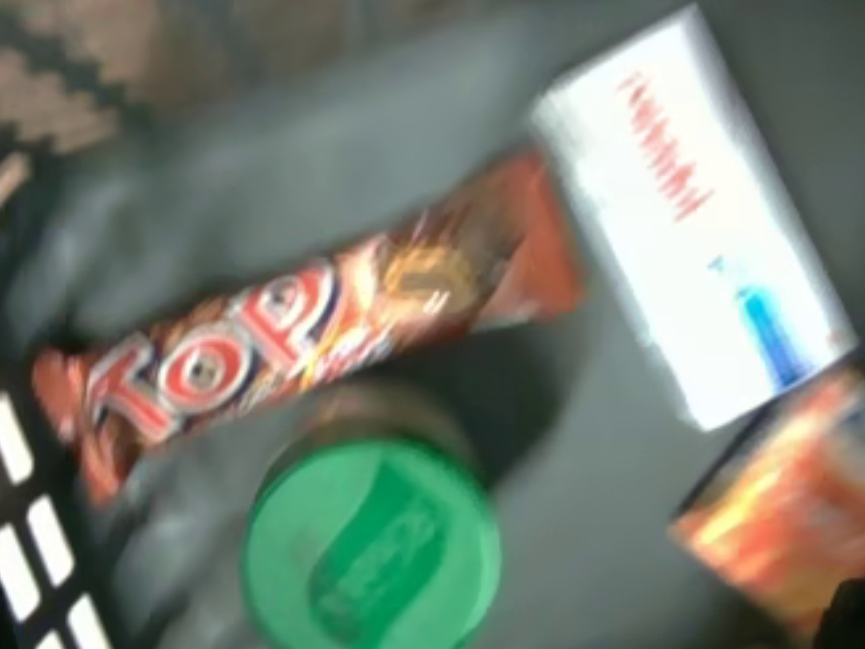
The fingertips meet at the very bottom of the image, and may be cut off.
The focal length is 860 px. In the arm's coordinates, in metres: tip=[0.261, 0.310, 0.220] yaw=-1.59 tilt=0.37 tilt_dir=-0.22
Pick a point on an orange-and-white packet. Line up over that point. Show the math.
Orange-and-white packet: at (842, 471)
Going straight down, the gripper lands at: (360, 368)
Gap right in the picture ≈ 0.157 m
Gap up in the picture ≈ -0.030 m
Picture right, in the arm's axes = (cos(yaw), sin(yaw)) = (cos(-1.59), sin(-1.59)) = (-0.019, -1.000)
Picture up, in the arm's axes = (-sin(yaw), cos(yaw)) = (1.000, -0.019)
Move = gap right × picture right + gap up × picture up = 0.157 × (-0.019, -1.000) + (-0.030) × (1.000, -0.019) = (-0.033, -0.156) m
Goal = tip + move = (0.261, 0.310) + (-0.033, -0.156) = (0.228, 0.154) m
Distance to move = √((-0.033)² + (-0.156)²) = 0.159 m
Lined up before the move (within 0.02 m)? 0.159 ≥ 0.02, so no
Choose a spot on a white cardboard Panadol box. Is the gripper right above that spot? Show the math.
White cardboard Panadol box: at (661, 156)
Going straight down, the gripper lands at: (360, 368)
Gap right in the picture ≈ 0.093 m
Gap up in the picture ≈ 0.070 m
Picture right, in the arm's axes = (cos(yaw), sin(yaw)) = (cos(-1.59), sin(-1.59)) = (-0.019, -1.000)
Picture up, in the arm's axes = (-sin(yaw), cos(yaw)) = (1.000, -0.019)
Move = gap right × picture right + gap up × picture up = 0.093 × (-0.019, -1.000) + 0.070 × (1.000, -0.019) = (0.068, -0.094) m
Goal = tip + move = (0.261, 0.310) + (0.068, -0.094) = (0.329, 0.216) m
Distance to move = √(0.068² + (-0.094)²) = 0.116 m
Lined up (within 0.02 m)? 0.116 ≥ 0.02, so no
